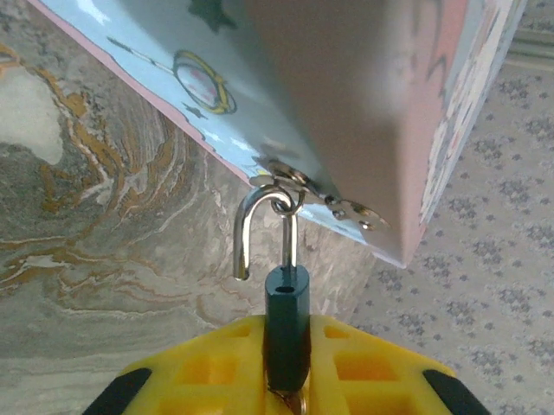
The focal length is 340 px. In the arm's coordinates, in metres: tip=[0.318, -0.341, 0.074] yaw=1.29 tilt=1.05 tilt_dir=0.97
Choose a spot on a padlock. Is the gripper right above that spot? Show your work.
Padlock: pixel (286, 311)
Going straight down, the gripper lands at: (143, 254)
Offset right in the image ≈ -0.003 m
Offset up in the image ≈ 0.019 m, after correcting for the viewing angle (in raw pixels, the point is below the landing spot)
Image right, in the arm's axes = (cos(yaw), sin(yaw)) = (cos(1.29), sin(1.29)) = (0.277, 0.961)
Image up, in the arm's axes = (-sin(yaw), cos(yaw)) = (-0.961, 0.277)
Move = offset right × image right + offset up × image up = -0.003 × (0.277, 0.961) + 0.019 × (-0.961, 0.277) = (-0.019, 0.002) m
New position = tip + move = (0.318, -0.341) + (-0.019, 0.002) = (0.299, -0.339) m
Length of the move = √((-0.019)² + 0.002²) = 0.019 m
Lined up (within 0.02 m)? 0.019 < 0.02, so yes
